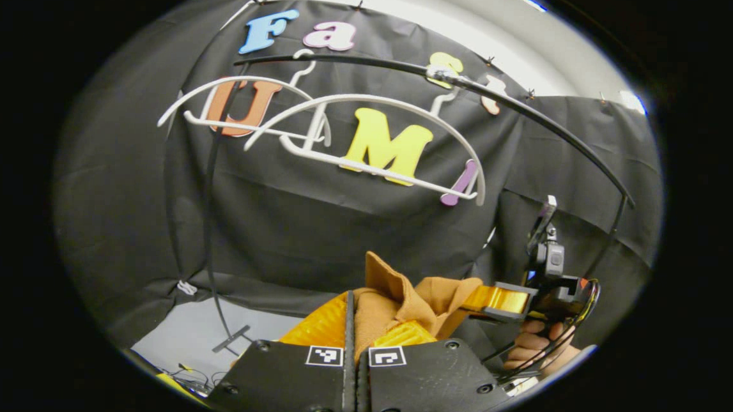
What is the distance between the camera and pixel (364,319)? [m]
0.09 metres.

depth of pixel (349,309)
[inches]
4 inches.

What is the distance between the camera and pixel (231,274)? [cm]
82 centimetres.

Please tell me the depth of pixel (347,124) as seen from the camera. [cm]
67 centimetres.

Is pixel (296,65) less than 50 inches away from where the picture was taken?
Yes.

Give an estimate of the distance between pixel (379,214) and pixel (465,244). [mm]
469 millimetres.

